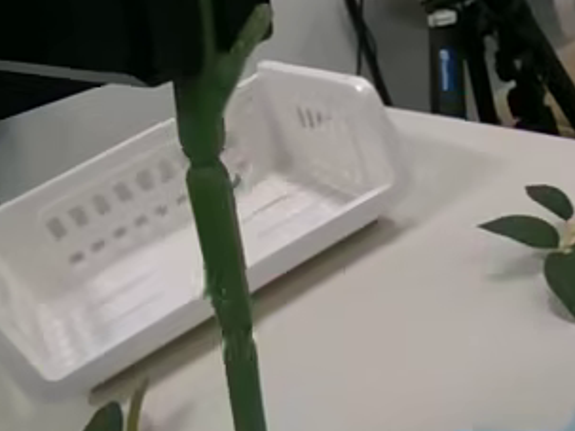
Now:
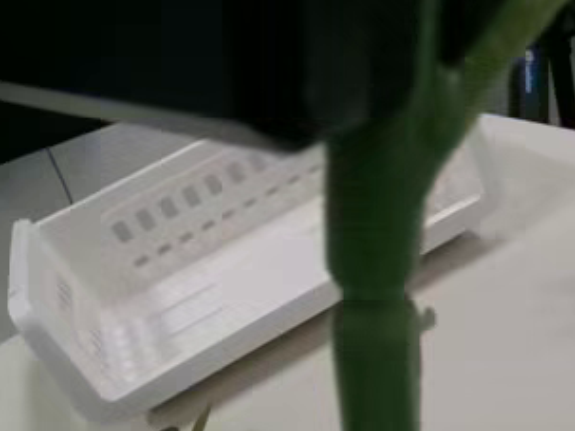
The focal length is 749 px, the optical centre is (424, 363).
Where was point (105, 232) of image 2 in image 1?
[39, 229]
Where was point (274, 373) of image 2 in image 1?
[207, 350]
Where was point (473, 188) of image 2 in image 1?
[385, 177]
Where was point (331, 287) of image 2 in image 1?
[257, 270]
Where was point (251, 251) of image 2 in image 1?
[183, 243]
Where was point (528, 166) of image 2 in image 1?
[440, 156]
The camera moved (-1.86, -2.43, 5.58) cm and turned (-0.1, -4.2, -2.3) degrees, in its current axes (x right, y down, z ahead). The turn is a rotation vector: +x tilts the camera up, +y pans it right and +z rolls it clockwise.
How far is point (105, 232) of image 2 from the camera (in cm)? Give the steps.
Match in image 1: (39, 229)
Lens distortion: small
With the camera's turn undone = (39, 229) rotated by (0.1, 4.2, 2.3) degrees = (111, 218)
Disparity in y = 218 - 232 = -14 px
Pixels from centre = 218 - 363 = -145 px
Depth = (focal length · move down - pixels from centre · move ahead) / disparity = (749 · (-2.43) - (-145) · 5.58) / (-14) = (-1820.07 - (-809.1)) / (-14) = -1010.97 / (-14) = 72.2 cm
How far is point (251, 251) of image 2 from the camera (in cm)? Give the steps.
Match in image 1: (183, 243)
Lens distortion: small
With the camera's turn undone = (183, 243) rotated by (0.1, 4.2, 2.3) degrees = (247, 236)
Disparity in y = 236 - 251 = -15 px
Pixels from centre = 236 - 363 = -127 px
Depth = (focal length · move down - pixels from centre · move ahead) / disparity = (749 · (-2.43) - (-127) · 5.58) / (-15) = (-1820.07 - (-708.66)) / (-15) = -1111.41 / (-15) = 74.1 cm
